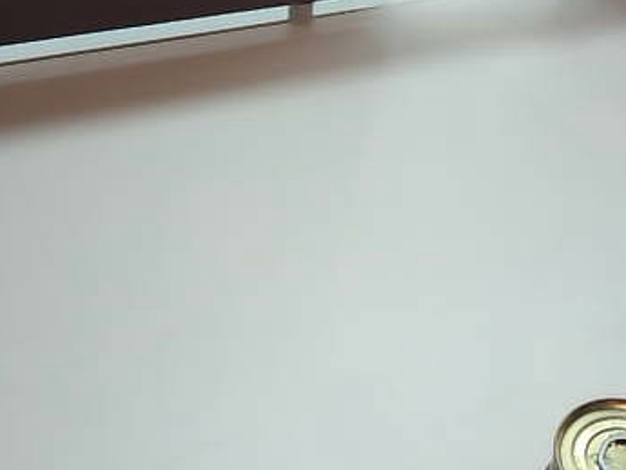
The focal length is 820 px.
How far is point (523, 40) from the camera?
799 mm

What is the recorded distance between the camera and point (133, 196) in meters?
0.584

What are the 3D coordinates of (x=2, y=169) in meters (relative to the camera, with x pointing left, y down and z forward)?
(0.220, -0.046, 0.603)

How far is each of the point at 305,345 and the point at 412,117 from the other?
0.898ft

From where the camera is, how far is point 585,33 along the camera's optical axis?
817 millimetres

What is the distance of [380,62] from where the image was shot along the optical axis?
75.3cm

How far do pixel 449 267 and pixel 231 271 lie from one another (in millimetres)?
143

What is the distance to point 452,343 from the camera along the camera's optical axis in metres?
0.487

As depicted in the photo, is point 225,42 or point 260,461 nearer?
point 260,461

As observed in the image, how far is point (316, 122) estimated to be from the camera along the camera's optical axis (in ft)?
2.197

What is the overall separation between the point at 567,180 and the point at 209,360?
0.316 m

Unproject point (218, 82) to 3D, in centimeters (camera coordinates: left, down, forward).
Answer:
(7.9, -12.8, 71.1)

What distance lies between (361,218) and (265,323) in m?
0.123

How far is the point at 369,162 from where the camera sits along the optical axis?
2.071 ft

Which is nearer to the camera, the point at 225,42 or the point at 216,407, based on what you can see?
the point at 216,407

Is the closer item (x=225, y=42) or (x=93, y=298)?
(x=93, y=298)

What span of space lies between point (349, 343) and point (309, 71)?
1.064ft

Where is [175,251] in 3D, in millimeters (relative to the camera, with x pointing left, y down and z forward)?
(90, 11, 542)

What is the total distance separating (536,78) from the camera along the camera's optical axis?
74.3cm

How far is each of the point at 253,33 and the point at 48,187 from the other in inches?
11.00

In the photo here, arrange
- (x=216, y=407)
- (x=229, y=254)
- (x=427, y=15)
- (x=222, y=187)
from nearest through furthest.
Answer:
(x=216, y=407)
(x=229, y=254)
(x=222, y=187)
(x=427, y=15)

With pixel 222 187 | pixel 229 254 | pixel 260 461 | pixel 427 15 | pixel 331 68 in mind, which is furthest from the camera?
pixel 427 15

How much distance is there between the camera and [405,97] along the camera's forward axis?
0.707 m
